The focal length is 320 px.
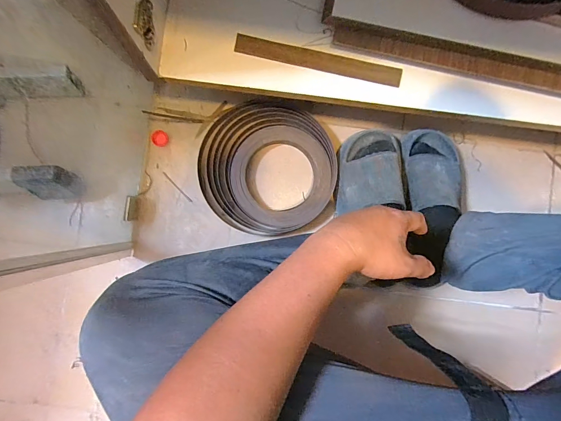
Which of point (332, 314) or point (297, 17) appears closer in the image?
point (297, 17)

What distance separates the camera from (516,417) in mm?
280

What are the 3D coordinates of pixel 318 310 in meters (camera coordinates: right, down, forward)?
(0.033, 0.089, 0.287)

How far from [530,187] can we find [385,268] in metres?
0.51

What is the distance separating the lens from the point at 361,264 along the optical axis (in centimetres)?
31.1

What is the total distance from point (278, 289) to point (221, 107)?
430mm

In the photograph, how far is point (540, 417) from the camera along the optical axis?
0.918ft

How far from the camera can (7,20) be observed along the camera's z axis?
251mm

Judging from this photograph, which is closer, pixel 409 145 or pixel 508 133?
pixel 409 145

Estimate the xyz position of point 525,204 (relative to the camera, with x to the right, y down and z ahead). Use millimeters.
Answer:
(471, -13, 642)

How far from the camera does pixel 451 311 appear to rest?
63.7 cm

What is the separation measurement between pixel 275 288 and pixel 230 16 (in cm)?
40.8

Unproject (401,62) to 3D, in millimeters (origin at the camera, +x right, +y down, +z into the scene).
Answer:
(175, -215, 474)

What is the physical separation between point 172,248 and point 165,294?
0.28 metres

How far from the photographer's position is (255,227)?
58.4cm

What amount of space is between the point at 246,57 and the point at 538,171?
600 mm

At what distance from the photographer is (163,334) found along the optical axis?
1.000ft

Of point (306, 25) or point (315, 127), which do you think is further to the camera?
point (315, 127)

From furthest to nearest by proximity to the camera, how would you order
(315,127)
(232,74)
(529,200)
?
(529,200), (315,127), (232,74)

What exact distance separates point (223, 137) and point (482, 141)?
499 mm

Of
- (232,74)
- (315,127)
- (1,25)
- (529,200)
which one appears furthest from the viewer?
(529,200)

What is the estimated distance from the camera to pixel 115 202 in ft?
2.01

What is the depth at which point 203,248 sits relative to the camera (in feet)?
1.96
